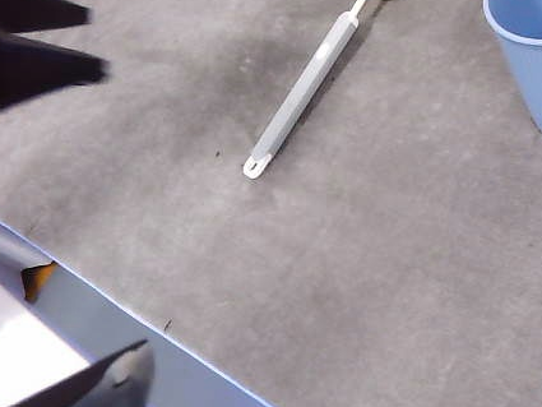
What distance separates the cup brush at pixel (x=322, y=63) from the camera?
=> about 19.3 inches
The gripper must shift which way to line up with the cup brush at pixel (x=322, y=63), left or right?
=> left
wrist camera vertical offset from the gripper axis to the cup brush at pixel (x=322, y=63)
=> 1.5 inches up
